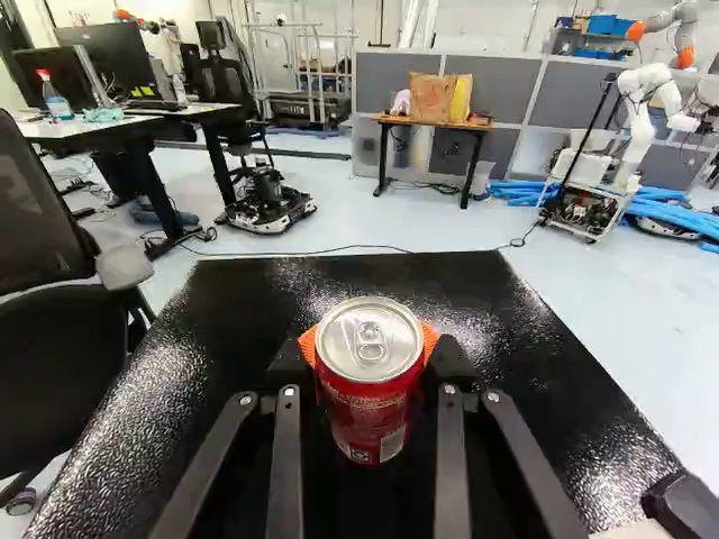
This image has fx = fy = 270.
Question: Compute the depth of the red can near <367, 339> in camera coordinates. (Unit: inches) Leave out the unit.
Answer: 5.2

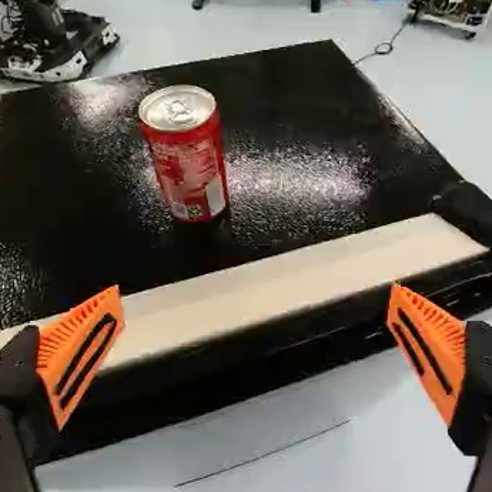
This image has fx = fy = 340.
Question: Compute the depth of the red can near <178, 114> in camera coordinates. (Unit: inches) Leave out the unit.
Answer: 9.5

